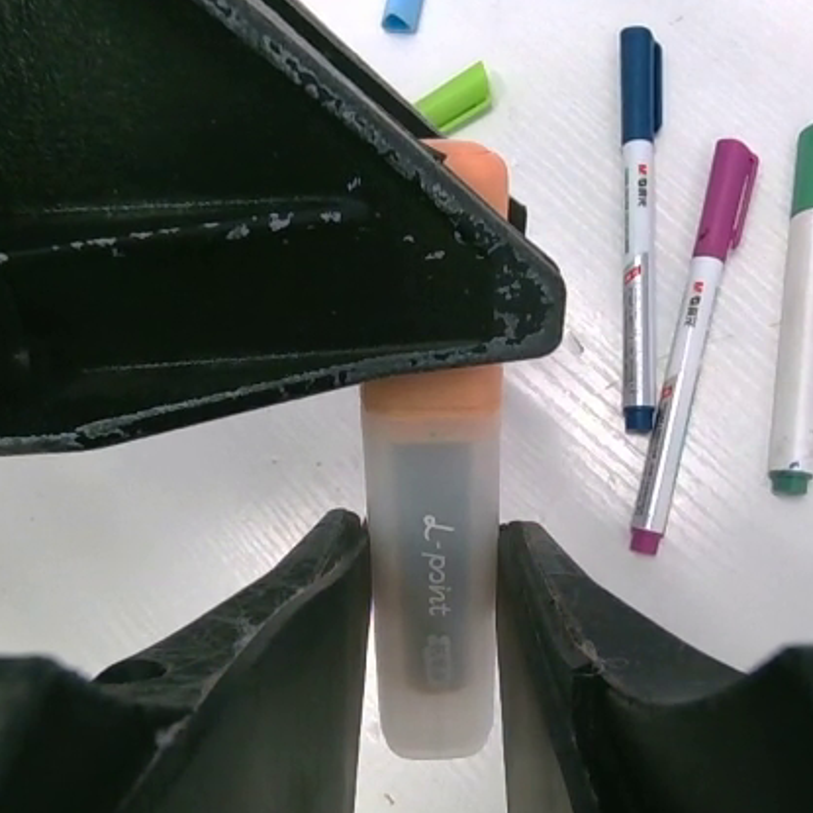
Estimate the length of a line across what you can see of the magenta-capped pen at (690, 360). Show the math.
Physical span ≈ 13.9 cm
Opposite edges: (647, 553), (739, 142)
Span in pixels = √((739 − 647)² + (553 − 142)²) = 421 px
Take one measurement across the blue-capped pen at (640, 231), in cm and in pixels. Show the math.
Physical span ≈ 14.0 cm
Opposite edges: (640, 28), (640, 431)
Span in pixels = 431 − 28 = 403 px
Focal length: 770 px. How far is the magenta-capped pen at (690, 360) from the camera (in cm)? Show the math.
Distance from the camera = focal length × physical span ÷ span in pixels = 770 × 13.9 ÷ 421 = 25.4 cm
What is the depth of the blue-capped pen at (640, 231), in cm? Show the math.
Distance from the camera = focal length × physical span ÷ span in pixels = 770 × 14.0 ÷ 403 = 26.7 cm
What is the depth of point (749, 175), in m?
0.254
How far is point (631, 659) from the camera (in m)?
0.078
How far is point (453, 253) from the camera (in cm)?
10.4
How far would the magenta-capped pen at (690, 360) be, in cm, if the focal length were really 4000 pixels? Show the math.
Distance from the camera = focal length × physical span ÷ span in pixels = 4000 × 13.9 ÷ 421 = 132.1 cm
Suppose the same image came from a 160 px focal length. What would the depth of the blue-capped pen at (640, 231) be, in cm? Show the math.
Distance from the camera = focal length × physical span ÷ span in pixels = 160 × 14.0 ÷ 403 = 5.6 cm
